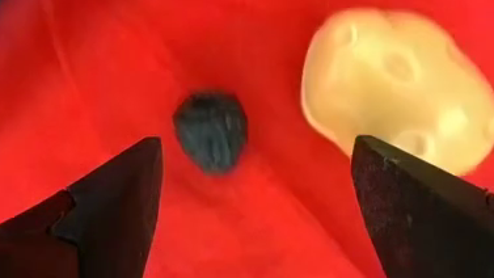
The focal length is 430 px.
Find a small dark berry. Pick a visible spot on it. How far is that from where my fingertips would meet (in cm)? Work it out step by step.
Where the fingertips would meet: at (246, 155), depth ≈ 11.0 cm
Small dark berry: at (212, 129), depth ≈ 13.8 cm
Forward = object depth − fingertip depth = 13.8 − 11.0 = 2.8 cm
Right of the fingertips ≈ -0.8 cm
Down from the fingertips ≈ -0.3 cm
Straight-line distance = √(forward² + right² + down²) = √(2.8² + (-0.8)² + (-0.3)²) = 2.9 cm
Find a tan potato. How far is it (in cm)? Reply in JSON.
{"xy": [400, 89], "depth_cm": 11.5}
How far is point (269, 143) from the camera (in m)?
0.146
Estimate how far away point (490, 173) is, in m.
0.141
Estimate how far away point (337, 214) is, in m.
0.145
